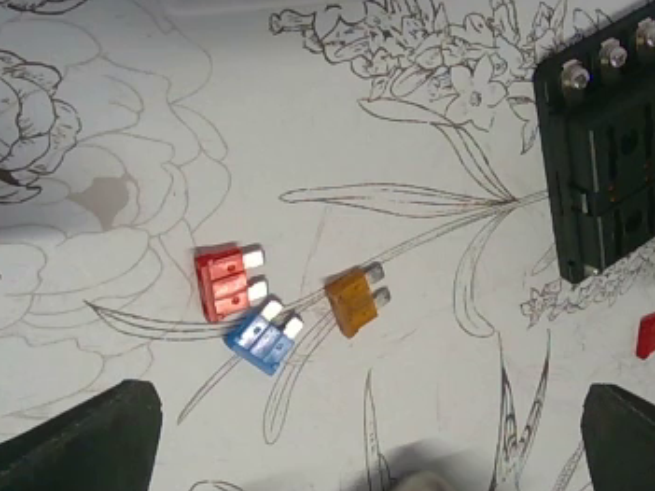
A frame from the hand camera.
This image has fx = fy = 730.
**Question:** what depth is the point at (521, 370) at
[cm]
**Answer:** 27.6cm or so.

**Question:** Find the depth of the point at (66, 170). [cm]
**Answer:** Roughly 17.0cm.

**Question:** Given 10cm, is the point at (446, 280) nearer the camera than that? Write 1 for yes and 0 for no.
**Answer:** 0

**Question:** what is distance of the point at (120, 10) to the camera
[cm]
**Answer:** It's about 16.2cm away.

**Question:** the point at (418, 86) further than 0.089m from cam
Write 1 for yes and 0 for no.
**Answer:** 1

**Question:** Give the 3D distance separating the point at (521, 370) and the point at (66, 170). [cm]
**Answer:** Around 18.2cm.

